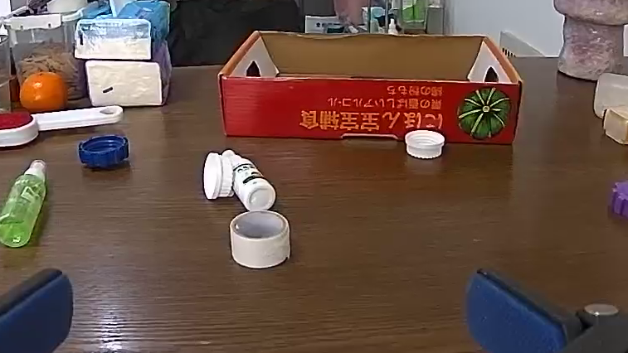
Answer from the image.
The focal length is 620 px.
### width check, the white tape roll at x=258, y=236 vs 3.2 centimetres: is it wider
A. Yes
B. No
A. Yes

### How far is the red cardboard box from me, looking through this camera?
A. 105.4 centimetres
B. 42.2 centimetres
C. 66.7 centimetres
C. 66.7 centimetres

### Could you check which is nearer to the camera, the white tape roll at x=258, y=236 or the blue cap at x=106, y=150?
A. the white tape roll
B. the blue cap
A. the white tape roll

